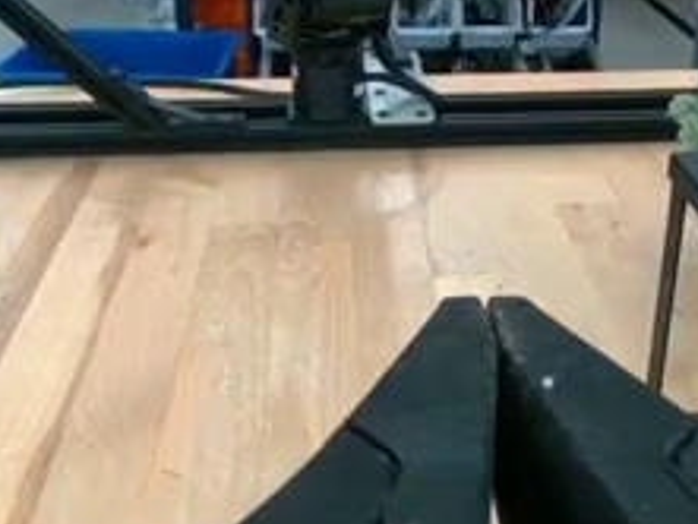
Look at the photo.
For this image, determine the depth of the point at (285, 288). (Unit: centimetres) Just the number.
61
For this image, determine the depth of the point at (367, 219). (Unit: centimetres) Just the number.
70
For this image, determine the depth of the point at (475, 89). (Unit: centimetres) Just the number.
89
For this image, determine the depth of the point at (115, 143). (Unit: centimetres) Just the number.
80
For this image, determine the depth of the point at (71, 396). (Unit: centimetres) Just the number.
52
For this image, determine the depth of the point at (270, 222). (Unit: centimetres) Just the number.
70
